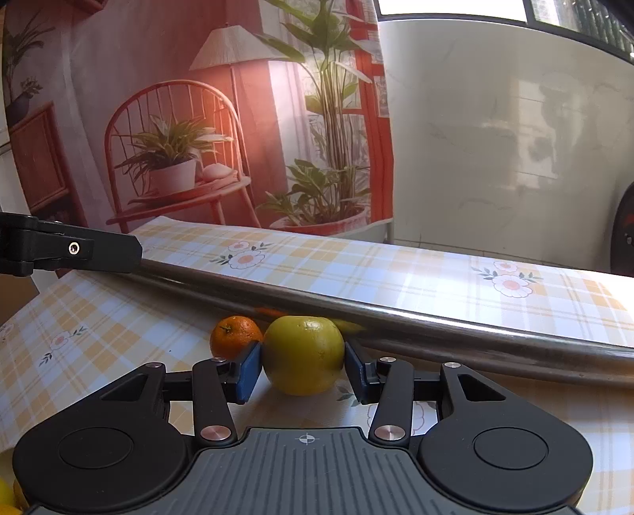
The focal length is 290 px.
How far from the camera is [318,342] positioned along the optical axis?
0.128 metres

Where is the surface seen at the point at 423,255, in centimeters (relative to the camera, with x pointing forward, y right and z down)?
(27.9, 12.1, -2.2)

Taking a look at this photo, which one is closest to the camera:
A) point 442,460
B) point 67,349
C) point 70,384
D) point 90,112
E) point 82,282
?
point 442,460

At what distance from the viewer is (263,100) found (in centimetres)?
73.4

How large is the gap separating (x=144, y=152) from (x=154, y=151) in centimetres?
3.0

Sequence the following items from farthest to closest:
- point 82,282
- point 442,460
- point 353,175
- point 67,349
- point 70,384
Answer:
point 353,175, point 82,282, point 67,349, point 70,384, point 442,460

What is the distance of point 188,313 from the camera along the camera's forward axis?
24.6cm

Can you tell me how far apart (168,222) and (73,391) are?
38.8 cm

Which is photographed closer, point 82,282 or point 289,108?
point 82,282

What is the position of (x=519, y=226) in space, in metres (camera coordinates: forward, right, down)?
(0.983, 0.903, -0.211)

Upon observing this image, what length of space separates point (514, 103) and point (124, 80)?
129.5 centimetres

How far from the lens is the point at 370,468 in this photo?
0.155ft

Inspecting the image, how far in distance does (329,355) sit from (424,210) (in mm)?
1180

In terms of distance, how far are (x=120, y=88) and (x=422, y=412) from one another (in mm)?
935

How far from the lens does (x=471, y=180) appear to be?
997 millimetres

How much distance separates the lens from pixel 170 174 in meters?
0.753

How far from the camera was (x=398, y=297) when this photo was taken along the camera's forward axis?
0.227 meters

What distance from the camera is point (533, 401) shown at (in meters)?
0.121

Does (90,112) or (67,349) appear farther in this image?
(90,112)

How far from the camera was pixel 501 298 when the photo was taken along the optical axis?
0.663 ft

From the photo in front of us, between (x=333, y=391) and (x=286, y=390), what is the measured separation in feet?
0.128

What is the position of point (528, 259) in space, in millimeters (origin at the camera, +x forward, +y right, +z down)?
(1025, 989, -78)

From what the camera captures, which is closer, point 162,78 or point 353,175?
point 162,78
